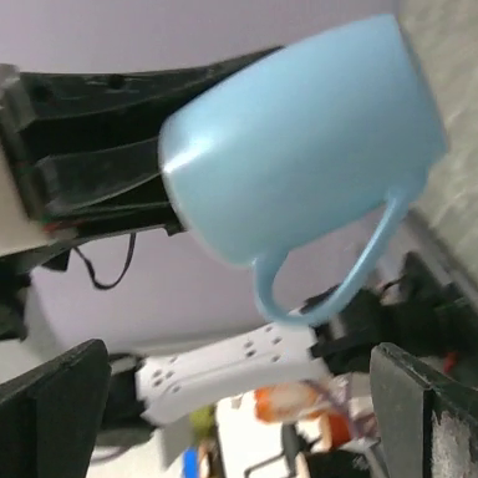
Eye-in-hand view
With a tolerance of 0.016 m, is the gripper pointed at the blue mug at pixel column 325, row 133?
Nope.
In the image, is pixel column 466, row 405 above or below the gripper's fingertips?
Below.
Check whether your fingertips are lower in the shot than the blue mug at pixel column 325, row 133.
Yep.
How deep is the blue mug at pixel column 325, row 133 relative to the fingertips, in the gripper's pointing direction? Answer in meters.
0.070 m.
